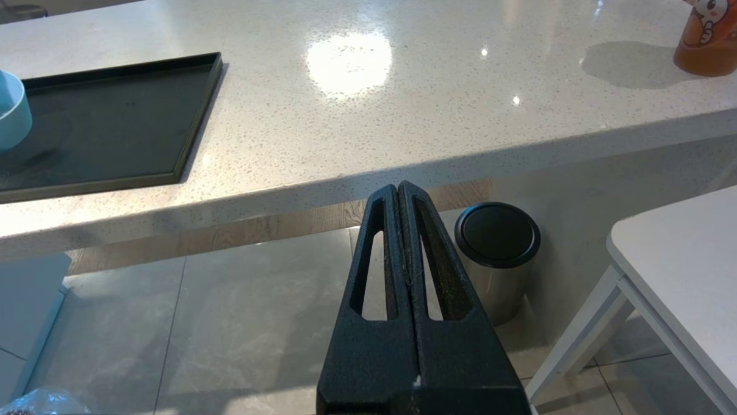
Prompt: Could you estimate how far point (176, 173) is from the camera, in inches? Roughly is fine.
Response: Maybe 16 inches.

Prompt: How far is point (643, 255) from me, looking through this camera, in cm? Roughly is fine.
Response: 43 centimetres.

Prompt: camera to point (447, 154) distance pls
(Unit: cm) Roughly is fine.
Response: 39 centimetres from the camera.

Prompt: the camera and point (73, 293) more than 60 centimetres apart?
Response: Yes

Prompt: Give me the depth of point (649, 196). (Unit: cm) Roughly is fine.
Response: About 61 centimetres from the camera.

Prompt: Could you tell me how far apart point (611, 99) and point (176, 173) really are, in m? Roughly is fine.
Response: Roughly 0.47 metres.

